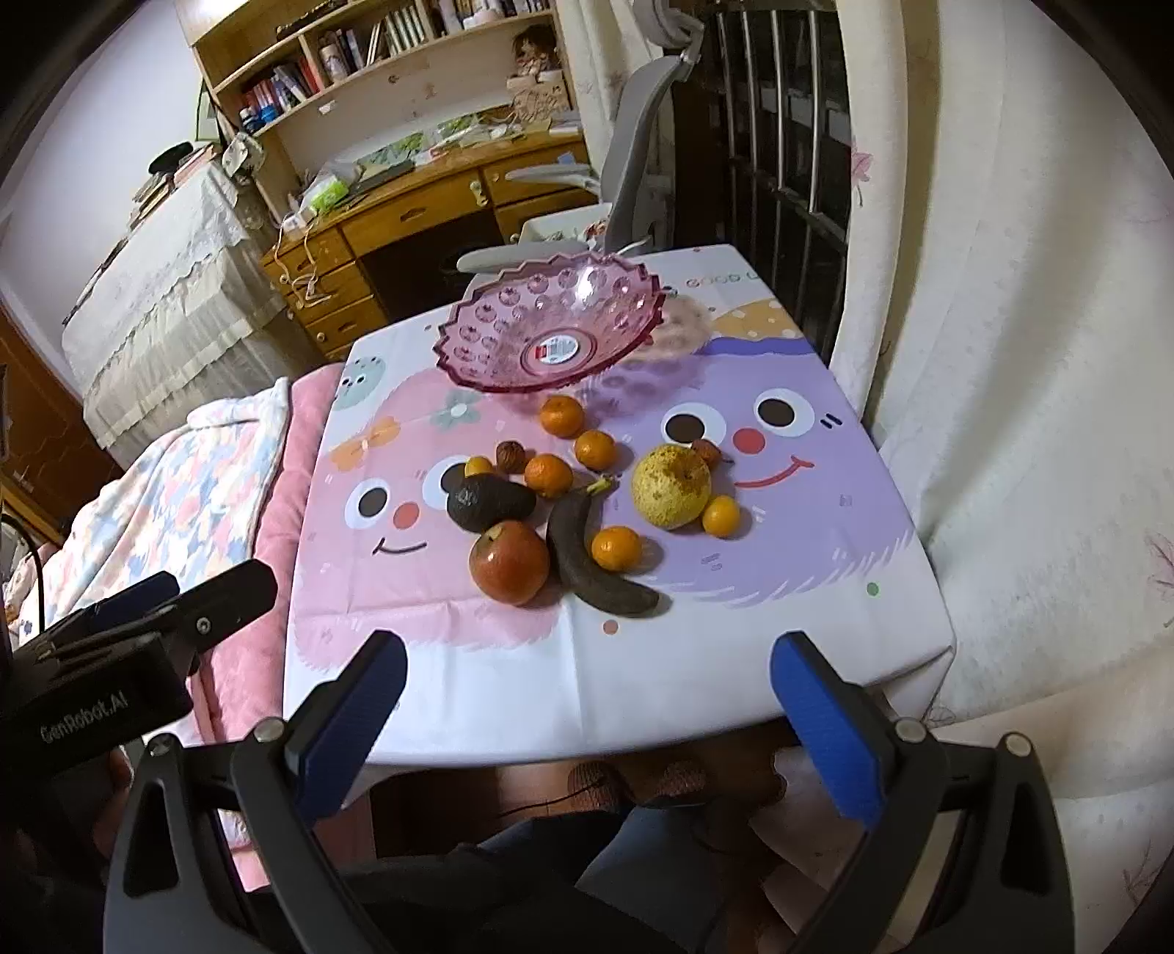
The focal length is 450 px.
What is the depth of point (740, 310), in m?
0.529
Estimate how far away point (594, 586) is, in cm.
35.7
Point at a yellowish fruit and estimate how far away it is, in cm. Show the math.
Location: (670, 478)
Endpoints: (634, 503), (707, 467)
Size in the image = √((707 - 634)² + (503 - 467)²) = 81 px
Actual size ≈ 6.9 cm
Depth = focal length · actual size / size in the image = 450 · 6.9 / 81 = 38.3 cm
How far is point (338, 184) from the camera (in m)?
1.070
